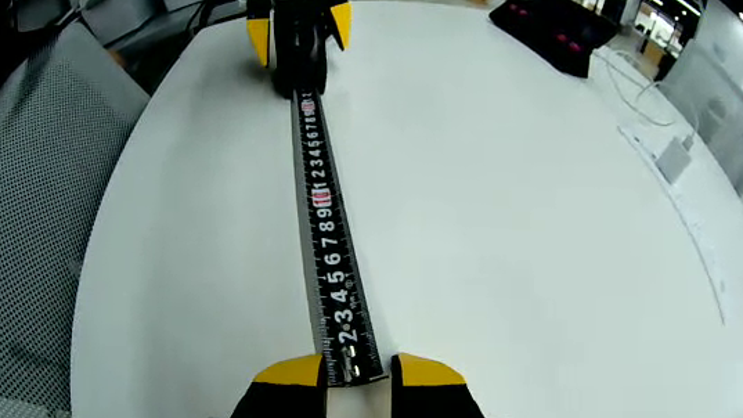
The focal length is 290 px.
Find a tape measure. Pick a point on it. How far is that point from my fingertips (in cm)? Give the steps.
Where the fingertips would meet: at (368, 344), depth ≈ 12.5 cm
Tape measure: at (339, 313), depth ≈ 13.0 cm
Ahead = object depth - fingertip depth = 13.0 - 12.5 = 0.5 cm
Right of the fingertips ≈ -1.3 cm
Down from the fingertips ≈ -1.4 cm
Distance = √(ahead² + right² + down²) = √(0.5² + (-1.3)² + (-1.4)²) = 2.0 cm
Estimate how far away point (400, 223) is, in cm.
17.0
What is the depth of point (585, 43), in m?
0.300
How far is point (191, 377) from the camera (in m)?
0.113
